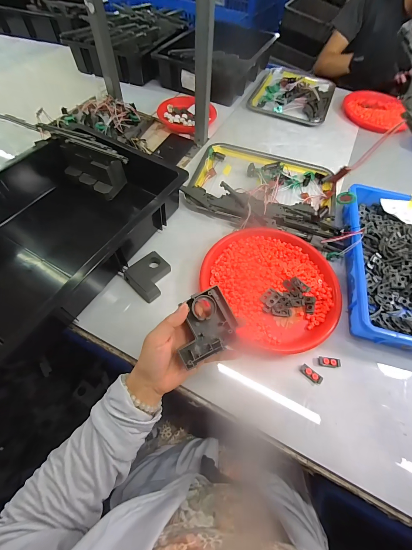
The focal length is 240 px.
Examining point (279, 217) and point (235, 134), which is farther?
point (235, 134)

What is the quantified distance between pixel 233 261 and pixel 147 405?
297mm

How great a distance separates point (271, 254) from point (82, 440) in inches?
16.81

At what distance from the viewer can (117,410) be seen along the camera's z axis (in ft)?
0.918

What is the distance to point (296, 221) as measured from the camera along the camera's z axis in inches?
21.21

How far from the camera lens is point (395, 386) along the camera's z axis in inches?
15.74

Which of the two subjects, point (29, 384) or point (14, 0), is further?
point (14, 0)

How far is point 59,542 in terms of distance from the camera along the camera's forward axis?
0.226 m

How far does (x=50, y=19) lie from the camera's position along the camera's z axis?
101.8cm

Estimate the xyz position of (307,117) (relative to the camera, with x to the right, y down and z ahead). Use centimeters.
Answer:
(34.6, -53.8, 81.7)

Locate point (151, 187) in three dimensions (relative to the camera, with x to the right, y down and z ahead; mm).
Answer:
(-143, -228, 624)

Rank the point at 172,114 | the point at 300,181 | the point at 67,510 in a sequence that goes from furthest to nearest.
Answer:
the point at 172,114 > the point at 300,181 > the point at 67,510

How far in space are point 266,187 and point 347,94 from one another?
0.674 meters

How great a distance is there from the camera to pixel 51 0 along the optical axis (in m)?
1.033

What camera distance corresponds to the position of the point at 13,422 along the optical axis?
673 millimetres

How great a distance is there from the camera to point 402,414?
38.1 centimetres

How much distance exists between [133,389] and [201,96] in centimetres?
68.1

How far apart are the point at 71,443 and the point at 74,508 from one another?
0.061 metres

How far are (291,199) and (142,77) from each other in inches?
29.54

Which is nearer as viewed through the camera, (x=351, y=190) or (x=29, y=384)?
(x=351, y=190)

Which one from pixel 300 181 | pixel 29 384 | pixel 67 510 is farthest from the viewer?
pixel 29 384

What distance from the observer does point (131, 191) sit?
0.618 m

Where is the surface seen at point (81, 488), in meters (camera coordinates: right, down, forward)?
(-0.138, 0.237, 0.266)
